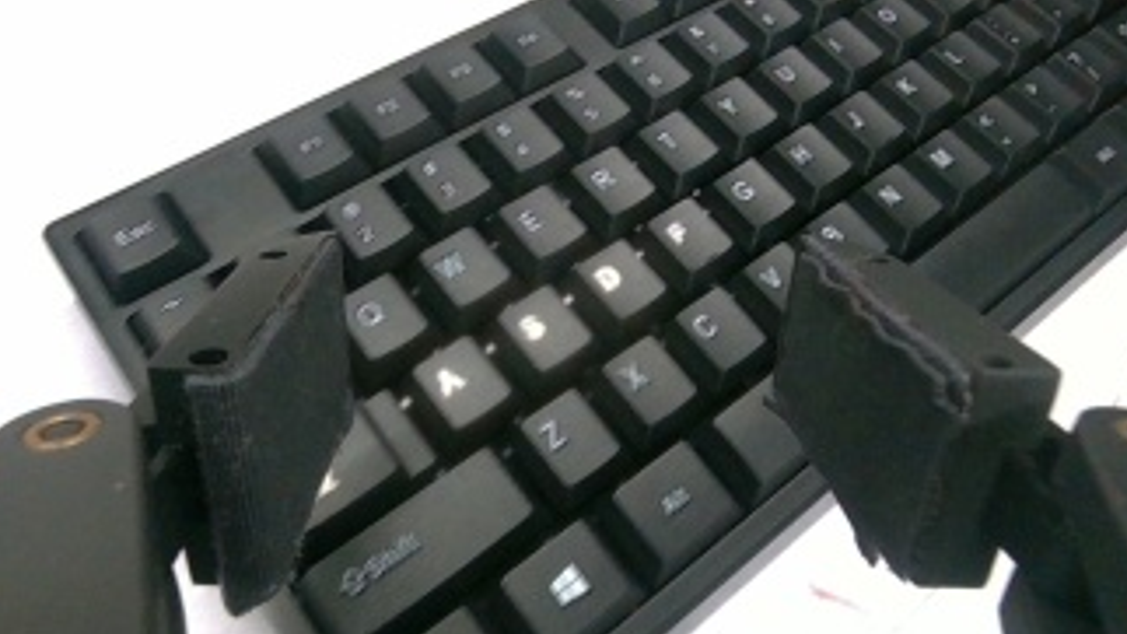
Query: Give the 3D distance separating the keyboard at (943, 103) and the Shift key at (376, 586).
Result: about 166 mm
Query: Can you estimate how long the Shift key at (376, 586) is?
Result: about 38 mm
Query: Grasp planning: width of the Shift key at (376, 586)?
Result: about 16 mm
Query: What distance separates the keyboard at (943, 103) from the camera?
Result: about 176 mm
